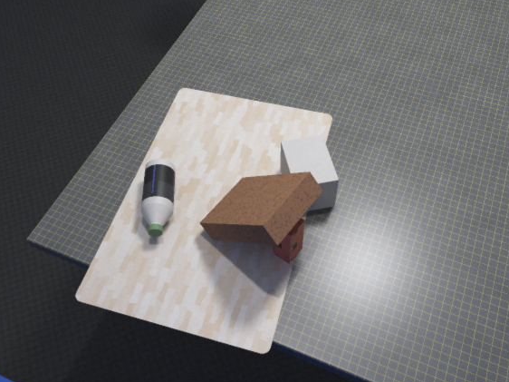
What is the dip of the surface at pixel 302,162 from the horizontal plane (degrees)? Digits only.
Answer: 0
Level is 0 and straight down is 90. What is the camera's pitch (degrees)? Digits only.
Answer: 55
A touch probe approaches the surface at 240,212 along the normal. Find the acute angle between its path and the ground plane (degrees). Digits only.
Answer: 48
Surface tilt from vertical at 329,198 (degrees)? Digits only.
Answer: 0
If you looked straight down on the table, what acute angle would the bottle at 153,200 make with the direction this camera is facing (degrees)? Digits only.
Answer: 0
